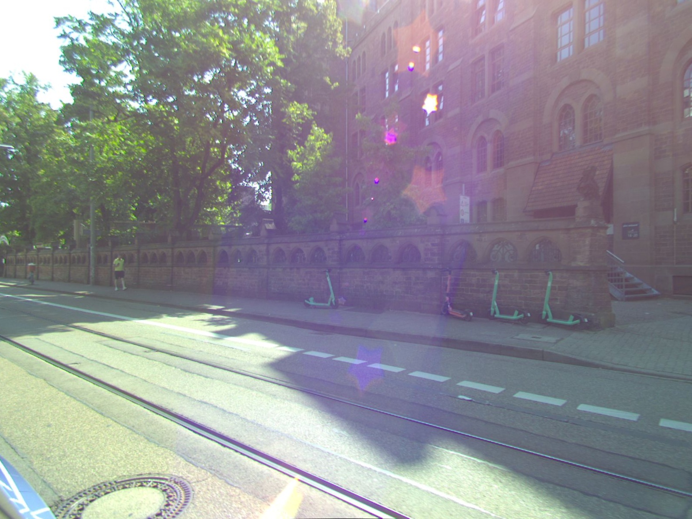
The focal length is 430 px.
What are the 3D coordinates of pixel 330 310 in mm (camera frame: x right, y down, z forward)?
(-439, 1447, 12581)

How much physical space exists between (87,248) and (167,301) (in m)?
14.3

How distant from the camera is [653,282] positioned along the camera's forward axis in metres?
15.2

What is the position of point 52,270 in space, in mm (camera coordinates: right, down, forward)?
(-21324, 755, 31530)

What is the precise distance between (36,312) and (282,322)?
28.5ft

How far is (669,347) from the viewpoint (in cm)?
725

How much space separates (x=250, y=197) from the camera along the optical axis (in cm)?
3003

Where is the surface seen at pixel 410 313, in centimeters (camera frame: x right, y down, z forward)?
(171, 140, 1145)

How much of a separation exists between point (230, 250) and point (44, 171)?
35.9m

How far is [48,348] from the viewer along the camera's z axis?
25.7ft

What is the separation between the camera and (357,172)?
36438mm

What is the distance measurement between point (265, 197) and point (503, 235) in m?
23.7

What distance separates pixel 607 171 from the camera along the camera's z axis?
16439 mm

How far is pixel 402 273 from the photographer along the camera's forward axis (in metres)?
11.9

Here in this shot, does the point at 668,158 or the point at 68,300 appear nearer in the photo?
the point at 668,158

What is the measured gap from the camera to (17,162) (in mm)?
46144

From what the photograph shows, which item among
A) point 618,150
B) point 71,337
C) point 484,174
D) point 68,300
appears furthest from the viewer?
point 484,174

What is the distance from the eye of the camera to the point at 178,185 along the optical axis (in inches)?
852

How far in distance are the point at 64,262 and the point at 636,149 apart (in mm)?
33959

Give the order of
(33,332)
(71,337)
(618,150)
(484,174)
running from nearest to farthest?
(71,337) < (33,332) < (618,150) < (484,174)

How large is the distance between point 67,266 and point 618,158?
32.5m

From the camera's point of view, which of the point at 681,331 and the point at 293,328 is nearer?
the point at 681,331

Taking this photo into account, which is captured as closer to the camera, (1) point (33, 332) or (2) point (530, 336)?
(2) point (530, 336)
